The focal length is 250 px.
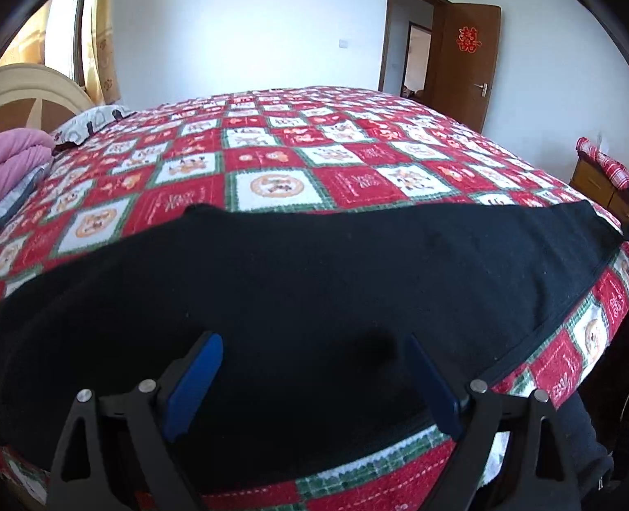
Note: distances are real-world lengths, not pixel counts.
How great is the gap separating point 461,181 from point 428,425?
31.0cm

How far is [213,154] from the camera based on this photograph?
12.01 inches

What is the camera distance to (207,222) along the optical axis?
14.9 centimetres

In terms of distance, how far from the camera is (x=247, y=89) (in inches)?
71.17

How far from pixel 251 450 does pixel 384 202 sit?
23.1 centimetres

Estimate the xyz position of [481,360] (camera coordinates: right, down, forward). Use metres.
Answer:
(0.101, 0.062, 0.116)

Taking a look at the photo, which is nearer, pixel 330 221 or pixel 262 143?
pixel 330 221

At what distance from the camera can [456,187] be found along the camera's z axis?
0.919 feet

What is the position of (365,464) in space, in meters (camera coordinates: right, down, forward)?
(0.027, 0.105, 0.092)

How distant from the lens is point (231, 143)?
1.147ft

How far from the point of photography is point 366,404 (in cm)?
10.2

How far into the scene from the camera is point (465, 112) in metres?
2.006

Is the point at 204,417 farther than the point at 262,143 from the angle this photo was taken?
No

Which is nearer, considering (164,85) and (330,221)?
(330,221)

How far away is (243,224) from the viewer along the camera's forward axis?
0.152 metres

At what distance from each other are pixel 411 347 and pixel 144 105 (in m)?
2.441

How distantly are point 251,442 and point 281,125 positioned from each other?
0.516m
